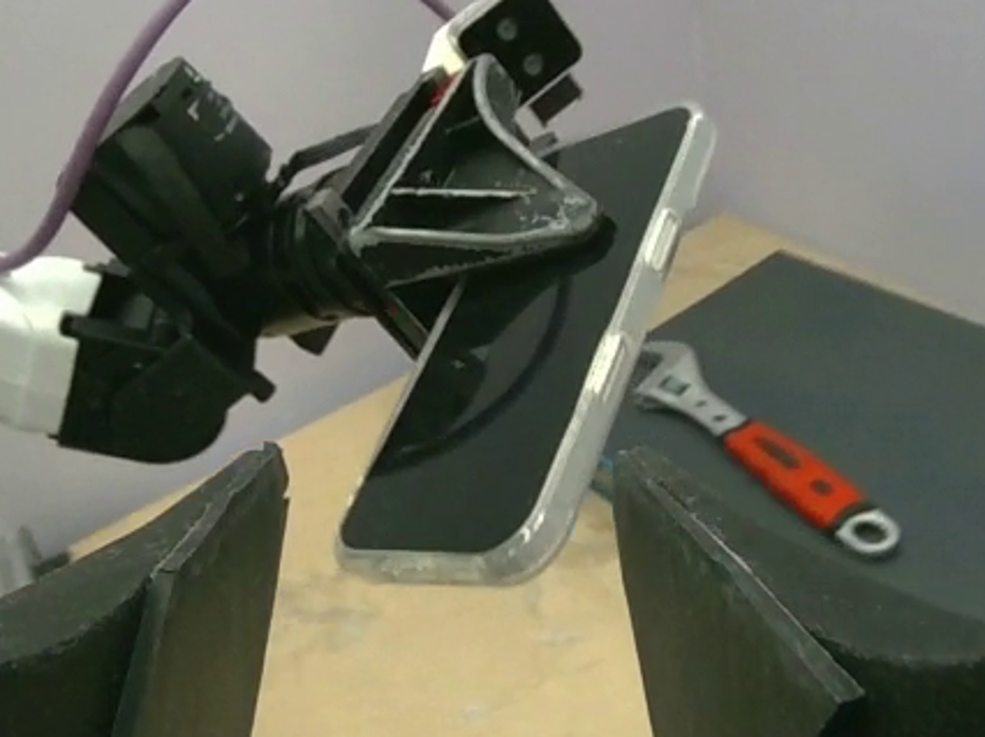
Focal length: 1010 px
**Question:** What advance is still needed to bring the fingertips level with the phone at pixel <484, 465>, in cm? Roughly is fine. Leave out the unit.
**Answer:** 4

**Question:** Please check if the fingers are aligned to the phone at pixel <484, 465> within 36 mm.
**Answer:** no

